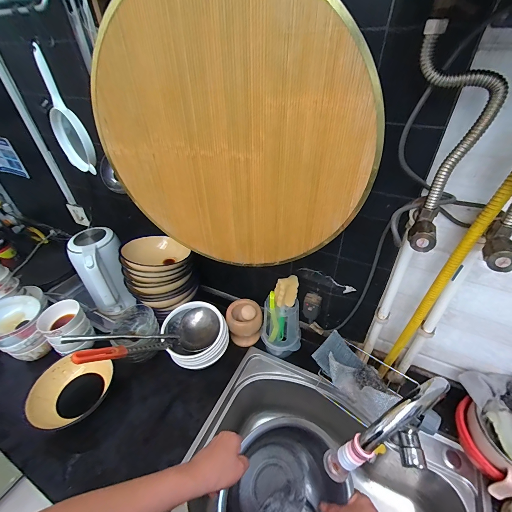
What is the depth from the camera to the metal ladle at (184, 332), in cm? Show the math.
Edges: (60, 343), (211, 310)
Actual size parallel to the image plane: about 39.0 cm
Size in the image = sqrt((211 - 60)^2 + (343 - 310)^2) = 155 px
Focal length: about 270 px
Distance from the camera = focal length * actual size / size in the image = 270 * 39.0 / 155 = 67.9 cm
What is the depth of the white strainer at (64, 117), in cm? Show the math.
Edges: (33, 51), (96, 164)
Actual size parallel to the image plane: about 25.6 cm
Size in the image = sqrt((96 - 33)^2 + (164 - 51)^2) = 129 px
Distance from the camera = focal length * actual size / size in the image = 270 * 25.6 / 129 = 53.6 cm
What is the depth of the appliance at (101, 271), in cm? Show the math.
Edges: (81, 231), (122, 313)
Actual size parallel to the image plane: about 28.9 cm
Size in the image = sqrt((122 - 81)^2 + (313 - 231)^2) = 92 px
Distance from the camera = focal length * actual size / size in the image = 270 * 28.9 / 92 = 84.8 cm
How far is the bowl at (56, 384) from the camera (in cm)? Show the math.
Edges: (39, 429), (110, 359)
Actual size parallel to the image plane: about 25.2 cm
Size in the image = sqrt((110 - 39)^2 + (429 - 359)^2) = 100 px
Distance from the camera = focal length * actual size / size in the image = 270 * 25.2 / 100 = 68.0 cm
